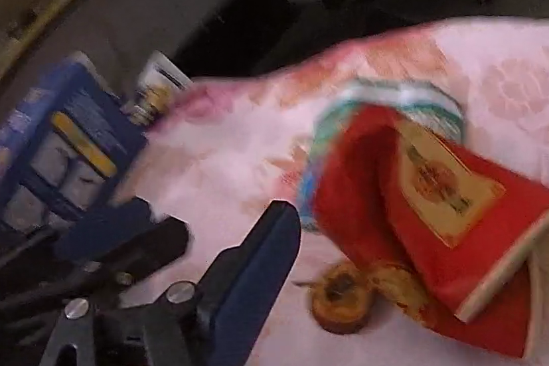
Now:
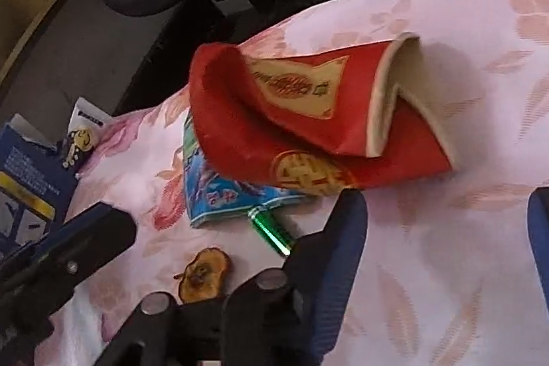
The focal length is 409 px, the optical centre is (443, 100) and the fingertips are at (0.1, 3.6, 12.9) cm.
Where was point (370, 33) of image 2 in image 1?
[547, 65]
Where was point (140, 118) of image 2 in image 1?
[231, 90]
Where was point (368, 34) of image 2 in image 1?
[544, 66]
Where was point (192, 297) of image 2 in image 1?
[328, 311]
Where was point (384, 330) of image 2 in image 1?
out of view
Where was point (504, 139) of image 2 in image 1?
out of view
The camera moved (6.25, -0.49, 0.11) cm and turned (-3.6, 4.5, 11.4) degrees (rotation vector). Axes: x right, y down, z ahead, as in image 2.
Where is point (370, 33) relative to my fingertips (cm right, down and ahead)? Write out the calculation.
Same point in image 1: (547, 65)
Lens distortion: small
Without the rotation = (547, 65) rotated by (3.6, -4.5, -11.4) degrees = (503, 23)
Parallax in x = 503 − 370 = 133 px
Pixels from centre = 503 − 443 = 60 px
Depth = (focal length × move right − pixels from centre × move ahead) / parallax = (409 × 6.25 − 60 × 0.11) / 133 = (2556.25 − 6.6) / 133 = 2549.65 / 133 = 19.2 cm
Right of the camera = (x − centre x) × depth / focal length = (370 − 443) × 19.2 / 409 = -3.4 cm
Down from the camera = (y − centre y) × depth / focal length = (33 − 100) × 19.2 / 409 = -3.1 cm
From the fingertips = (right, down, depth) − fingertips = (-3.4, -3.1, 19.2) − (0.1, 3.6, 12.9) = (-3.5, -6.7, 6.3) cm
Would the fingertips close on that exact spot? no
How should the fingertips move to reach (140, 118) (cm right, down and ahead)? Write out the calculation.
Same point in image 1: (231, 90)
Lens distortion: too large to triangulate
Depth by eye ≈ 24.7 cm
Right of the camera ≈ -23.0 cm
Down from the camera ≈ 1.4 cm
From the fingertips = (right, down, depth) − fingertips = (-23.0, 1.4, 24.7) − (0.1, 3.6, 12.9) = (-23.1, -2.2, 11.8) cm
Would the fingertips close on that exact spot? no
